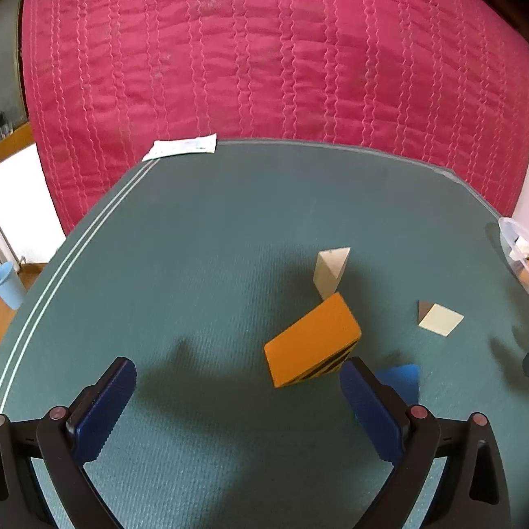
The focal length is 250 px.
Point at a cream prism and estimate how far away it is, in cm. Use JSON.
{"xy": [331, 268], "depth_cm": 15.8}
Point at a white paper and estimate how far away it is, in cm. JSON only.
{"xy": [180, 147], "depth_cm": 45.0}
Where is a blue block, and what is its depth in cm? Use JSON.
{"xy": [401, 380], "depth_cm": 11.0}
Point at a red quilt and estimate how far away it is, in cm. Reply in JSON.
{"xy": [278, 73], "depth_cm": 39.9}
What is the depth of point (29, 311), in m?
0.177
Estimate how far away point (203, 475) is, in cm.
10.1
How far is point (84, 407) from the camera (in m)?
0.066
